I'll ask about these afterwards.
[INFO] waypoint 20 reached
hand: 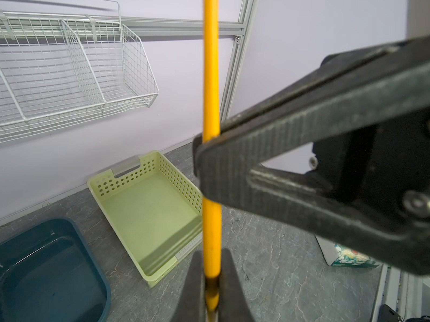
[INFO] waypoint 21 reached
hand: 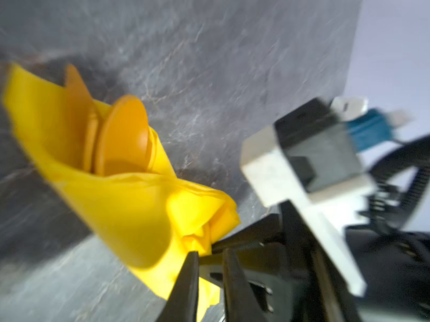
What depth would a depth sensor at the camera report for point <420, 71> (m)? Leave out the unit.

0.386

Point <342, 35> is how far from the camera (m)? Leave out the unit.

0.313

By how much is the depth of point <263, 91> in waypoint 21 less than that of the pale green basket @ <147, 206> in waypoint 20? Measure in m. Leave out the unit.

0.338

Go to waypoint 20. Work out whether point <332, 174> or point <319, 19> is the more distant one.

point <319, 19>

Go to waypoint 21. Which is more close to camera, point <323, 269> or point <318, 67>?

point <323, 269>

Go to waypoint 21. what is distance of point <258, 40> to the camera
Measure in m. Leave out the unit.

0.154

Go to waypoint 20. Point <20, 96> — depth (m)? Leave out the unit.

0.348

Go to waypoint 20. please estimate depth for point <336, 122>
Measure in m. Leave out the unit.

0.048

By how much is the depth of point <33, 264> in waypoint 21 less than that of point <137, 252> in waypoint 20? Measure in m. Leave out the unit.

0.349

